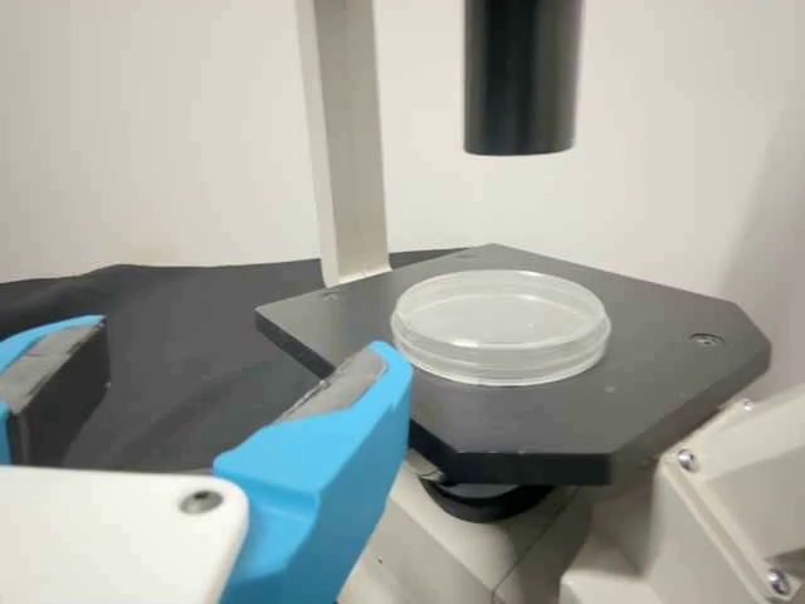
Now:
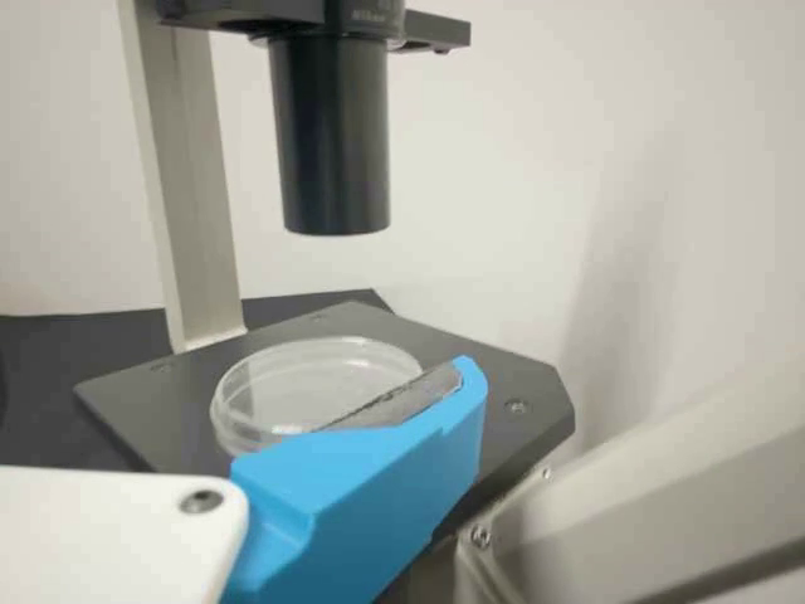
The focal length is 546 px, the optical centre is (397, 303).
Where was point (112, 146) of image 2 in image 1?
[239, 106]
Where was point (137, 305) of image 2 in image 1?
[259, 259]
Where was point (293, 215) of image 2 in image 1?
[475, 134]
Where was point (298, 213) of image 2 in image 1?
[480, 131]
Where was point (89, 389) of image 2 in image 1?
[269, 311]
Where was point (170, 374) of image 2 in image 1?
[338, 301]
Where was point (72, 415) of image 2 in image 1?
[213, 354]
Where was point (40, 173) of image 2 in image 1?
[176, 133]
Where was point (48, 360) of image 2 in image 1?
[187, 306]
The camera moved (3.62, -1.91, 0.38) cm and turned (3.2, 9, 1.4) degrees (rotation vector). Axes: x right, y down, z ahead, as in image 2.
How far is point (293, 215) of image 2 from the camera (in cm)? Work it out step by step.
Same point in image 1: (475, 134)
Lens distortion: small
With the camera's turn undone = (475, 134) rotated by (-3.2, -9, -1.4) degrees = (384, 168)
Shift in x = 384 - 293 = 91 px
Pixels from centre = 384 - 397 = -13 px
Depth = (focal length * move right - pixels from centre * move ahead) / shift = (546 * 3.62 - (-13) * 0.38) / 91 = (1976.52 - (-4.94)) / 91 = 1981.46 / 91 = 21.8 cm
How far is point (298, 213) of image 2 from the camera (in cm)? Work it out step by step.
Same point in image 1: (480, 131)
Lens distortion: small
With the camera's turn undone = (480, 131) rotated by (-3.2, -9, -1.4) degrees = (389, 165)
Shift in x = 389 - 298 = 91 px
Pixels from centre = 389 - 397 = -8 px
Depth = (focal length * move right - pixels from centre * move ahead) / shift = (546 * 3.62 - (-8) * 0.38) / 91 = (1976.52 - (-3.04)) / 91 = 1979.56 / 91 = 21.8 cm
